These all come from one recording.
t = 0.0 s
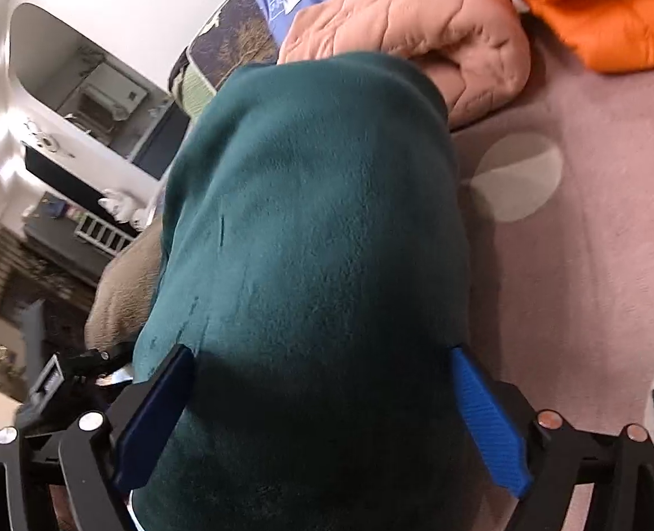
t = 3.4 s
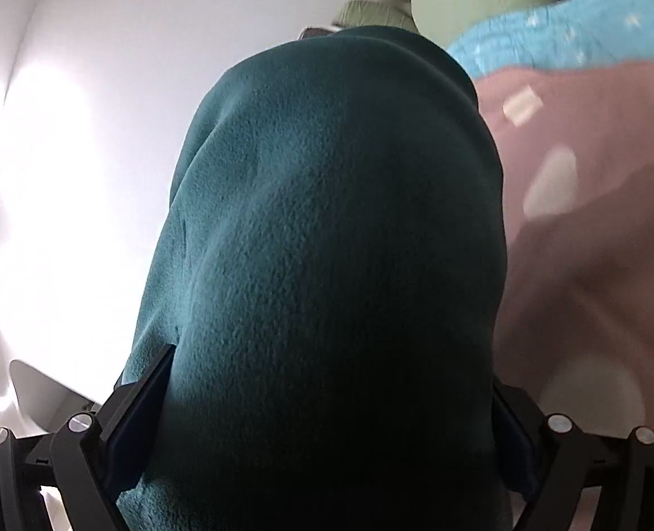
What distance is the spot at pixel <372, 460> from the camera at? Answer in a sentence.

The z-distance from the camera to the spot at pixel <372, 460> is 7.3 centimeters.

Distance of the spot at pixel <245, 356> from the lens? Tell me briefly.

The depth of the spot at pixel <245, 356> is 8.1 centimeters.

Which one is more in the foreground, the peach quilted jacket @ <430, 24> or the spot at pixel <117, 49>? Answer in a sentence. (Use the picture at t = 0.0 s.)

Of the peach quilted jacket @ <430, 24> and the spot at pixel <117, 49>, the lower depth value goes to the peach quilted jacket @ <430, 24>.

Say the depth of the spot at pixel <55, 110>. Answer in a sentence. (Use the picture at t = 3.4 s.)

Relative to the camera, the spot at pixel <55, 110> sits at a depth of 115.2 centimeters.

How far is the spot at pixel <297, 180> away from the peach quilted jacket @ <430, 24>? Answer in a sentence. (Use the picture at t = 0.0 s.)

As the crow flies, the spot at pixel <297, 180> to the peach quilted jacket @ <430, 24> is 14.9 centimeters.

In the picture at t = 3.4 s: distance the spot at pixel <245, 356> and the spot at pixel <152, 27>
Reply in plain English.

Straight-line distance, the spot at pixel <245, 356> to the spot at pixel <152, 27>: 163.1 centimeters.

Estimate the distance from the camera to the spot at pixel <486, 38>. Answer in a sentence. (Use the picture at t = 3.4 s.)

The scene depth at the spot at pixel <486, 38> is 43.5 centimeters.

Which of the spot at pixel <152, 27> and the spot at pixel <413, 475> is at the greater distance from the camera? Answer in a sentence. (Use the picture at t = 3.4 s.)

For the spot at pixel <152, 27> versus the spot at pixel <413, 475>, the deeper object is the spot at pixel <152, 27>.

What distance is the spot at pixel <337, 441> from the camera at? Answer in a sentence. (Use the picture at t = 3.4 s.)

The estimated depth of the spot at pixel <337, 441> from the camera is 7.4 centimeters.

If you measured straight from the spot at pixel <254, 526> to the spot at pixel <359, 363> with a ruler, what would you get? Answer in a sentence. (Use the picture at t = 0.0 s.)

Measured in 3D, the distance from the spot at pixel <254, 526> to the spot at pixel <359, 363> is 6.5 centimeters.

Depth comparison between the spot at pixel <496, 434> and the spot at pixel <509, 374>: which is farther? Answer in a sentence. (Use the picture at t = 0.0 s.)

Between the spot at pixel <496, 434> and the spot at pixel <509, 374>, the greater distance from the camera belongs to the spot at pixel <509, 374>.

